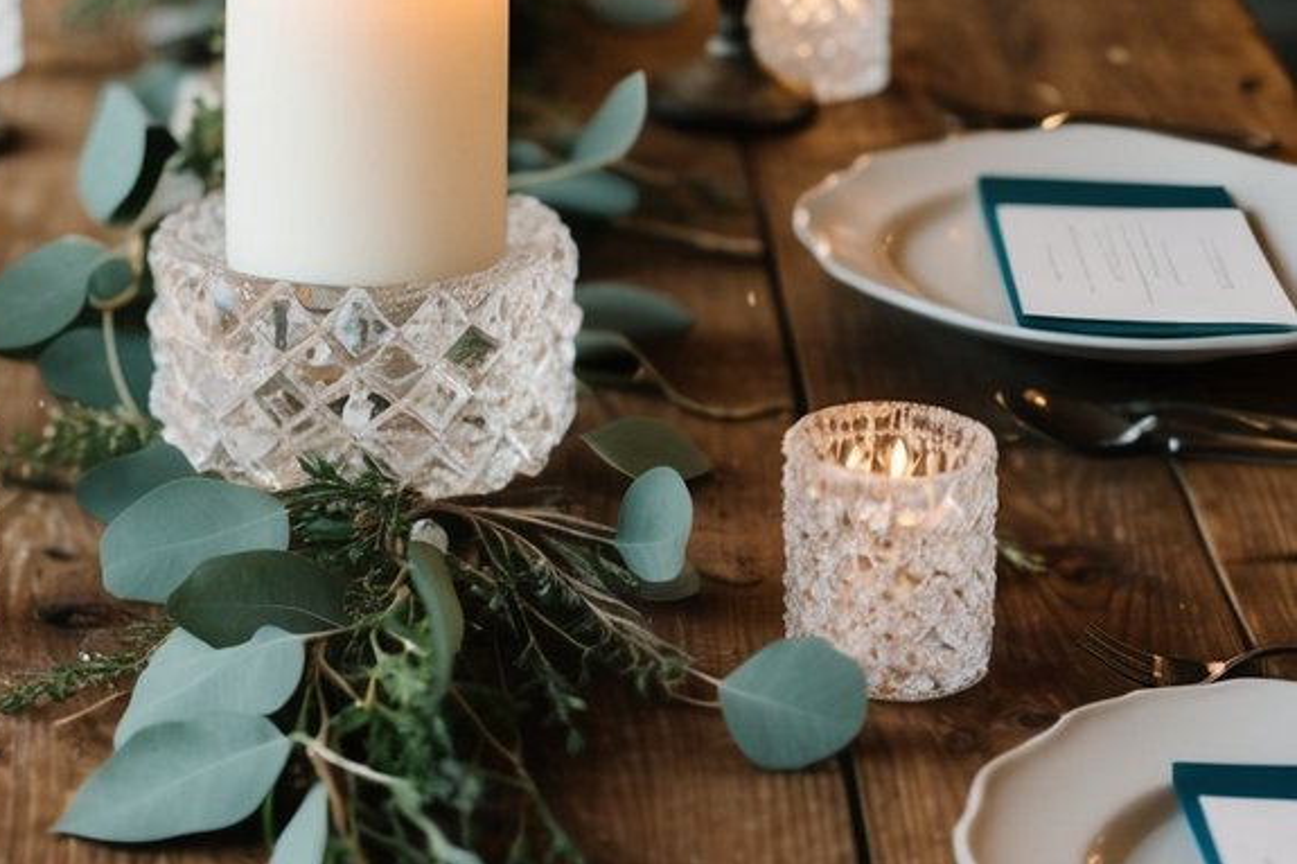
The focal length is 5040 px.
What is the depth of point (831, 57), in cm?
216.3
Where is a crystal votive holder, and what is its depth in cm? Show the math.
Position in the image: (364, 359)
Opposite edges: (154, 355), (571, 364)
Size in pixels = sqrt((571 - 154)^2 + (364 - 355)^2) = 417 px
Physical size: about 14.3 cm
Depth = focal length * physical size / size in pixels = 5040 * 14.3 / 417 = 172.8 cm
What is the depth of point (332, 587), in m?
1.63
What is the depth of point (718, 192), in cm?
203.7
